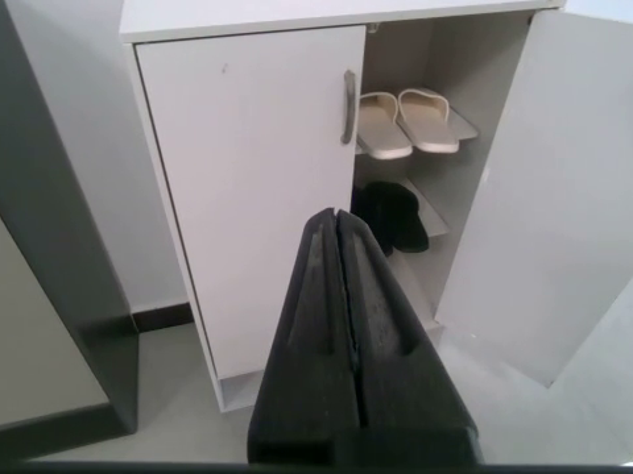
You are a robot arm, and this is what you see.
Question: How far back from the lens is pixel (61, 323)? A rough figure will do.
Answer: 68 centimetres

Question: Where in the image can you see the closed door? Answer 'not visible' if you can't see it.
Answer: (248, 171)

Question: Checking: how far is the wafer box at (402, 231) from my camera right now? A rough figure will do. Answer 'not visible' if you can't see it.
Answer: not visible

